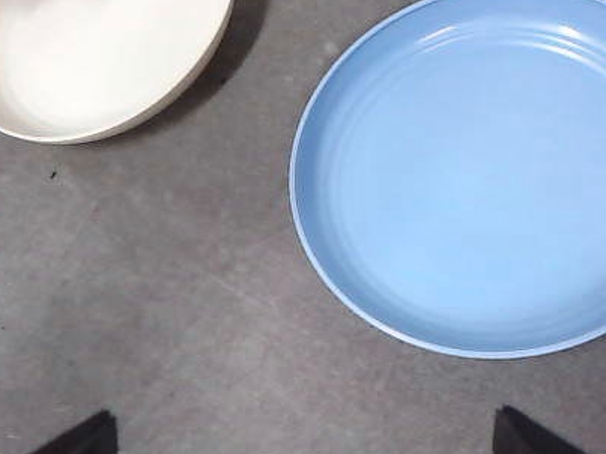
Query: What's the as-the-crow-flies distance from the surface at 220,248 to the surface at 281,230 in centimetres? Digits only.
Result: 3.7
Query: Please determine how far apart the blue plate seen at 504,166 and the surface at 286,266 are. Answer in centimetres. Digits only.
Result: 12.5
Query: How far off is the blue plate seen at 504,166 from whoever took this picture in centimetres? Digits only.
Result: 34.9
